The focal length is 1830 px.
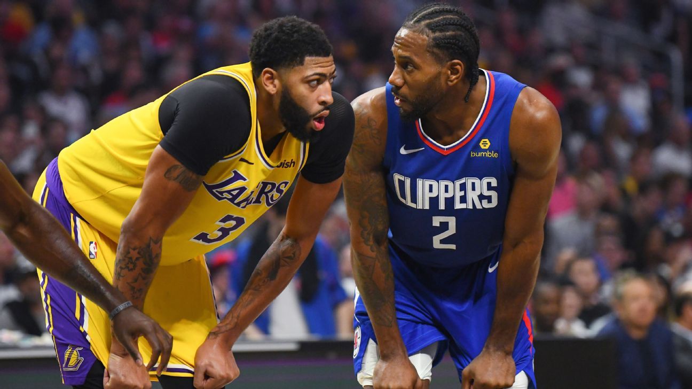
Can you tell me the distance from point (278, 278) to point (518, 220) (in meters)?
1.00

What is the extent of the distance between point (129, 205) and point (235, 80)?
0.73 metres

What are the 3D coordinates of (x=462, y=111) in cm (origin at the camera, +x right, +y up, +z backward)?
(45, 32, -705)

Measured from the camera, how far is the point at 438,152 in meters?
7.06

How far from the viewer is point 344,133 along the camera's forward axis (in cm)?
687

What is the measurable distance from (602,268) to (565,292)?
4144mm

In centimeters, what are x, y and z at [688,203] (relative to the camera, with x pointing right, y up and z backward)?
(438, -12, -2339)

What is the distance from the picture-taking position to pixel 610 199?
21266 millimetres

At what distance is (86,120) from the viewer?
1919 centimetres

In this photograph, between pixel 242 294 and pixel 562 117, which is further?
pixel 562 117

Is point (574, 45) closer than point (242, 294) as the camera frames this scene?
No

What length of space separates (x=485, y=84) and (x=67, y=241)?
1.93 m

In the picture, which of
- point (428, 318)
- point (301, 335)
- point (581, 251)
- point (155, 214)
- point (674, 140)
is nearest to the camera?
point (155, 214)

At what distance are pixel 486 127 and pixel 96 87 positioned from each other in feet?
42.9

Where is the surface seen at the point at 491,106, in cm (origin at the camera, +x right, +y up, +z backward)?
(56, 34, -703)

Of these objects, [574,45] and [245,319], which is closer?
[245,319]

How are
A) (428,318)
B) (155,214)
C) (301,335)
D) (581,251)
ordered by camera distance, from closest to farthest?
(155,214) < (428,318) < (301,335) < (581,251)

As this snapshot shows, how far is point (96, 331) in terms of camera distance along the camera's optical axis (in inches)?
266

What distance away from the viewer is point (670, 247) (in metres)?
19.1

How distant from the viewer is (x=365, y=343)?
297 inches

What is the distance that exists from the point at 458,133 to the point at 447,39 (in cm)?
44

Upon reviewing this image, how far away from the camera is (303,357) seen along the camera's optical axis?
10.3m

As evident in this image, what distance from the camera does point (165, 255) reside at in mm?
7000
